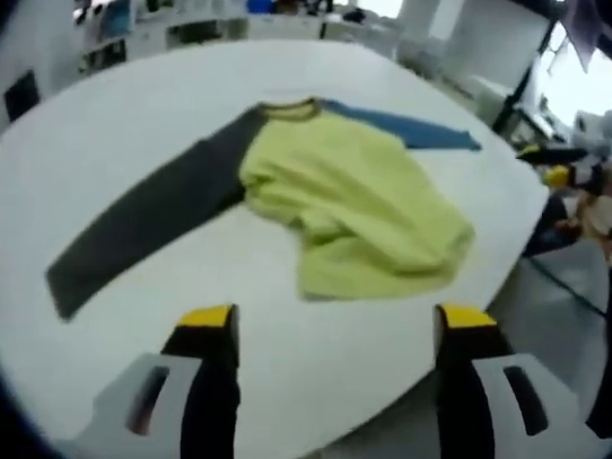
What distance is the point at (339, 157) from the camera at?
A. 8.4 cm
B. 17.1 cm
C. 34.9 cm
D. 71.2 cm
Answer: C. 34.9 cm
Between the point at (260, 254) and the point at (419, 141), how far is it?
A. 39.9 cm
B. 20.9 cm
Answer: A. 39.9 cm
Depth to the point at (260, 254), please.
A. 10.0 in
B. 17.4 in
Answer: A. 10.0 in
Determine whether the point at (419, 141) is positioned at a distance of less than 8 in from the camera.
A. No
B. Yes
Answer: A. No
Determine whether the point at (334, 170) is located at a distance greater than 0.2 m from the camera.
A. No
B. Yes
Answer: B. Yes
